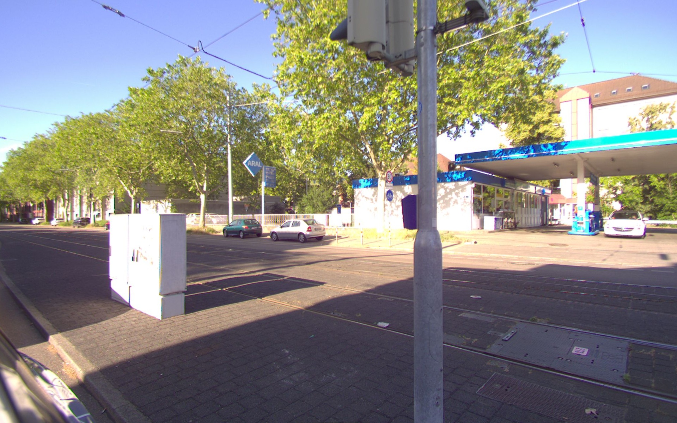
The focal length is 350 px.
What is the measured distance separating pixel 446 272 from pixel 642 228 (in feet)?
53.9

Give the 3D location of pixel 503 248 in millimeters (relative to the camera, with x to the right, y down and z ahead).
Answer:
(7542, 1632, 15571)

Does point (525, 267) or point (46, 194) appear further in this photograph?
point (46, 194)

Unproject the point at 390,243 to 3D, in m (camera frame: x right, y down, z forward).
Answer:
(3.11, 1.74, 19.13)

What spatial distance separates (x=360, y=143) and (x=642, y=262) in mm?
16345

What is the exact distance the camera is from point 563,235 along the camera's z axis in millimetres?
20477

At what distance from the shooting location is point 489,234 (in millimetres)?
20850

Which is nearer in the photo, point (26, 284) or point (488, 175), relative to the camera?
point (26, 284)

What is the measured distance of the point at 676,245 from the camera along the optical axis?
48.3 ft

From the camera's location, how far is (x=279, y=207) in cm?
5522

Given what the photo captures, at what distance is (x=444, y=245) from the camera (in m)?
17.4

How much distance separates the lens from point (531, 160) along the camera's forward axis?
21.8 meters

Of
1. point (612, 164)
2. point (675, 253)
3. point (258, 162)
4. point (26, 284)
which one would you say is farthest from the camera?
point (258, 162)

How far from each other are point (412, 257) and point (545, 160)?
1488cm

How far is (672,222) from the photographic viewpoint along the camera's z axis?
3646 centimetres

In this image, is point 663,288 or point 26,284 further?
point 26,284

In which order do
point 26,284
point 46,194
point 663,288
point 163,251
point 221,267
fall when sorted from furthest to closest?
point 46,194, point 221,267, point 26,284, point 663,288, point 163,251

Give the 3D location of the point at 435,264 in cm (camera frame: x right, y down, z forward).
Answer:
(292, 150, 1005)

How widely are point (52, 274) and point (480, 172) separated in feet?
75.0

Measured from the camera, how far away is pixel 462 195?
23.1m

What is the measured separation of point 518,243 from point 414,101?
57.8ft

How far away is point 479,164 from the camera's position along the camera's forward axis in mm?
23462

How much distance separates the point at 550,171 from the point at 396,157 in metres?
14.6
